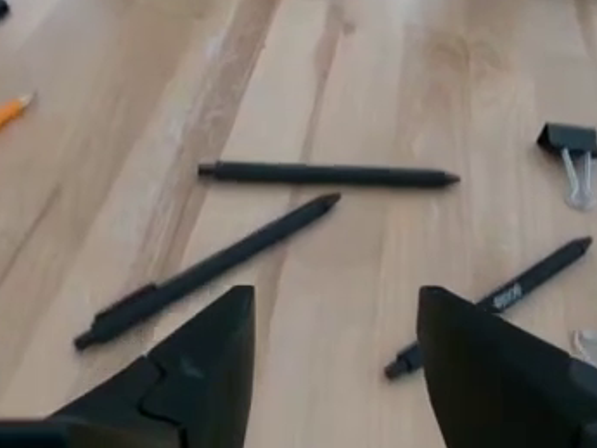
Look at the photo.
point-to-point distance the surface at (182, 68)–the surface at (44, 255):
15 centimetres
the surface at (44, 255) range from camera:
25 centimetres
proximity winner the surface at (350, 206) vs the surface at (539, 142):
the surface at (350, 206)
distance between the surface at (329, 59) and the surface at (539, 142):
14 centimetres
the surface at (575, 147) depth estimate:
34 centimetres
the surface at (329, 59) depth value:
37 centimetres
